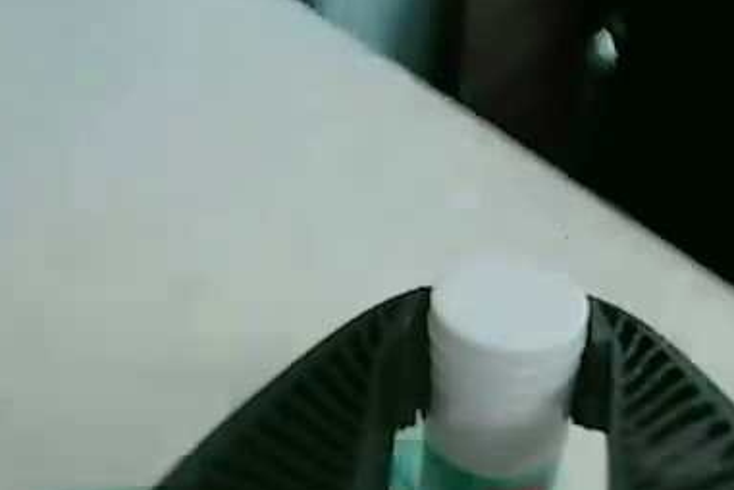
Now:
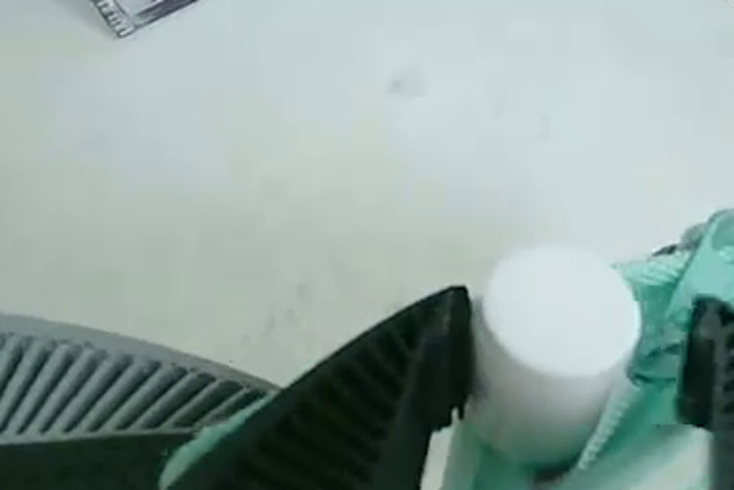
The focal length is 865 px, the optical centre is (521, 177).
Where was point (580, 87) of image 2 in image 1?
[331, 252]
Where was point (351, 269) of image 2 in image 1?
[121, 449]
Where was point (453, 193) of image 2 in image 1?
[217, 364]
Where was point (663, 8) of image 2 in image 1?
[400, 175]
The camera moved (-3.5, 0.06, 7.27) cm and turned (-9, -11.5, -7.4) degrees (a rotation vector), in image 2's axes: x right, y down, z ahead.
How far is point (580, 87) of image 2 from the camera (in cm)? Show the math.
Match in image 1: (331, 252)
Lens distortion: small
Without the rotation = (331, 252) rotated by (9, 11.5, 7.4) degrees = (508, 102)
Disparity in x = 508 - 580 = -72 px
Pixels from centre = 508 - 521 = -13 px
Depth = (focal length * move right - pixels from centre * move ahead) / disparity = (865 * (-3.5) - (-13) * 7.27) / (-72) = (-3027.5 - (-94.51)) / (-72) = -2932.99 / (-72) = 40.7 cm
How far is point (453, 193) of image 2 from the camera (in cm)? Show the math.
Match in image 1: (217, 364)
Lens distortion: small
Without the rotation = (217, 364) rotated by (9, 11.5, 7.4) degrees = (394, 193)
Disparity in x = 394 - 453 = -59 px
Pixels from centre = 394 - 521 = -127 px
Depth = (focal length * move right - pixels from centre * move ahead) / disparity = (865 * (-3.5) - (-127) * 7.27) / (-59) = (-3027.5 - (-923.29)) / (-59) = -2104.21 / (-59) = 35.7 cm
